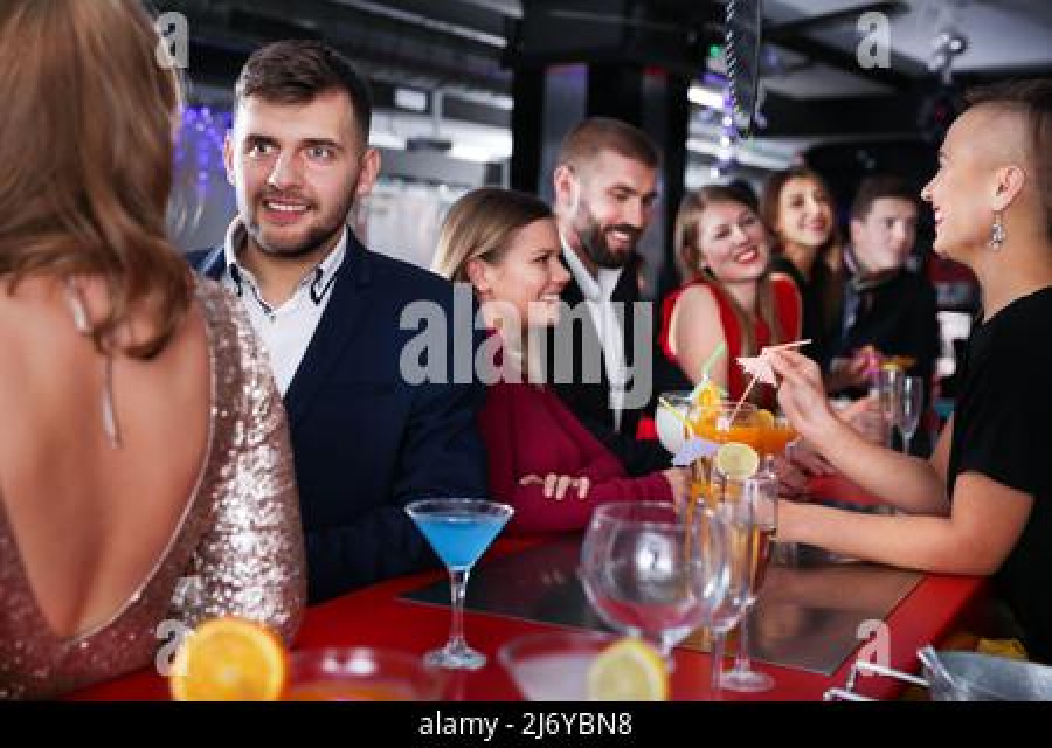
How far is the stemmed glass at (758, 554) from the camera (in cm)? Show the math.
Endpoints: (749, 479), (747, 693)
Physical size ≈ 27.5 cm
Size in pixels = √((749 − 747)² + (693 − 479)²) = 214 px
Focal length ≈ 1070 px
Depth = focal length × physical size ÷ size in pixels = 1070 × 27.5 ÷ 214 = 137.5 cm
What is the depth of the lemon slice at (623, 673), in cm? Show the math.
Endpoints: (587, 673), (670, 673)
Physical size ≈ 7.6 cm
Size in pixels = 670 − 587 = 83 px
Depth = focal length × physical size ÷ size in pixels = 1070 × 7.6 ÷ 83 = 98.0 cm
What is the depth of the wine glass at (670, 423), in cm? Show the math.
Endpoints: (677, 391), (671, 455)
Physical size ≈ 15.4 cm
Size in pixels = √((677 − 671)² + (455 − 391)²) = 64 px
Depth = focal length × physical size ÷ size in pixels = 1070 × 15.4 ÷ 64 = 257.5 cm
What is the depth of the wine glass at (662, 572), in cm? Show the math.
Endpoints: (668, 503), (668, 660)
Physical size ≈ 17.2 cm
Size in pixels = 660 − 503 = 157 px
Depth = focal length × physical size ÷ size in pixels = 1070 × 17.2 ÷ 157 = 117.2 cm
